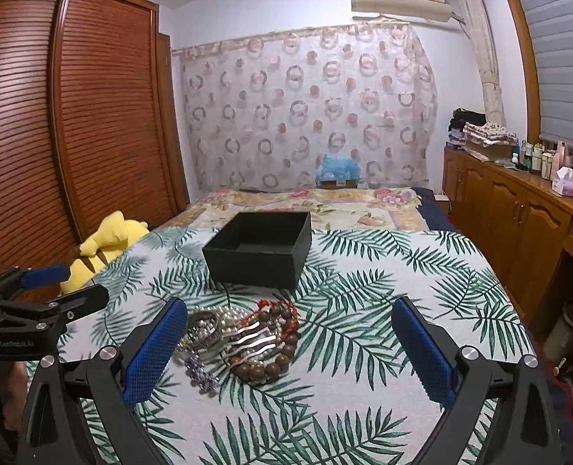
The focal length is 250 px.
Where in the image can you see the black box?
(259,253)

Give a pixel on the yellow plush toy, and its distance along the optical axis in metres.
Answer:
[104, 245], 0.660 metres

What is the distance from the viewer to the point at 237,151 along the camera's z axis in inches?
87.70

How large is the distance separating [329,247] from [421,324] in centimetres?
32.6

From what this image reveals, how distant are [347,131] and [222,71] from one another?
1.27 metres

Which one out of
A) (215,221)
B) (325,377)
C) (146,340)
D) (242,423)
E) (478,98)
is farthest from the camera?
(478,98)

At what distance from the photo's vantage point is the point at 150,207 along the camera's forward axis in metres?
1.25

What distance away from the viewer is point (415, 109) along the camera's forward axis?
1.74 metres

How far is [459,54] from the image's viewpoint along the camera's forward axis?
55.10 inches

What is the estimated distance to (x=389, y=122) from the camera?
1857 mm

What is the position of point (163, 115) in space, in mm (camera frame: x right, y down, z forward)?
(-748, -706, 1278)

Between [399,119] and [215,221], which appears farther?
[399,119]

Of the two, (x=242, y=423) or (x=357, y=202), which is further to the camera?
(x=357, y=202)

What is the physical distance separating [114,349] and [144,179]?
4.508 ft

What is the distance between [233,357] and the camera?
0.22 meters

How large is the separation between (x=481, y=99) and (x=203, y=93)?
2609 millimetres

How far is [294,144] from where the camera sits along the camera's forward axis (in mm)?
2120

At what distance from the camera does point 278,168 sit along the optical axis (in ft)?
7.33

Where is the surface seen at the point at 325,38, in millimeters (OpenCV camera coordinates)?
(328, -1657, 1652)
